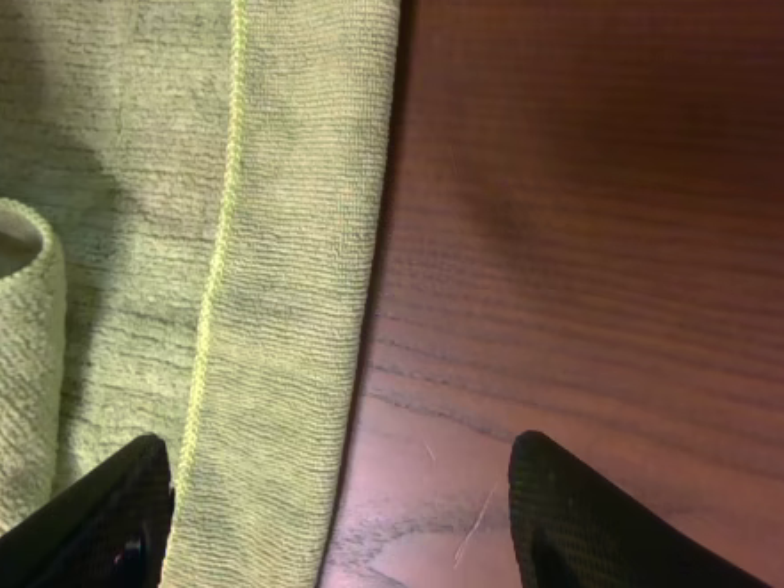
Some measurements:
Q: how do i move the hand so it points straight at the lime-green cloth at (121, 98), left/right and up/down
Roughly is fine.
A: Approximately 76 mm to the left and 40 mm up.
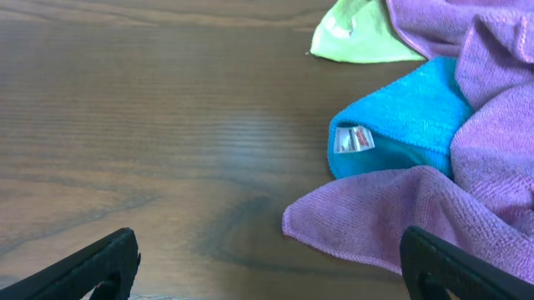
Q: how do i move the hand so it points straight at the blue cloth at (414, 113), left/right and up/down
Roughly is fine.
A: Approximately 112 mm to the right and 11 mm up.
